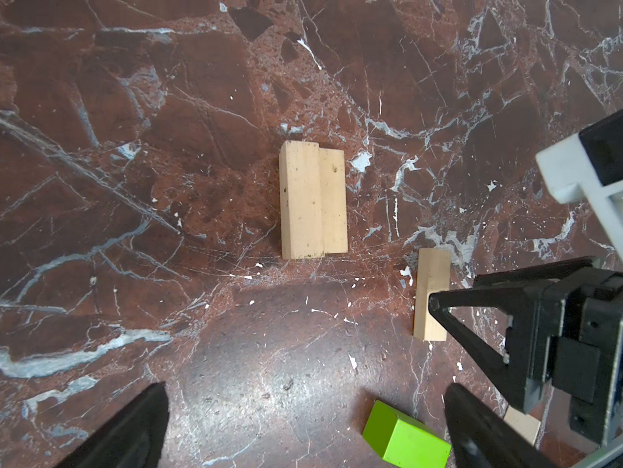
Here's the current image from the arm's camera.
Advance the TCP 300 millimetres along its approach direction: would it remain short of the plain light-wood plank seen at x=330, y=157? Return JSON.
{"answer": false}
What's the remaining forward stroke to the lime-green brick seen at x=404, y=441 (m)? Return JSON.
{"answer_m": 0.062}
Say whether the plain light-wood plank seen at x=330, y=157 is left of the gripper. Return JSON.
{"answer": false}
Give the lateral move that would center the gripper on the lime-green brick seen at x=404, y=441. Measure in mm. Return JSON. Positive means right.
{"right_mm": 74}
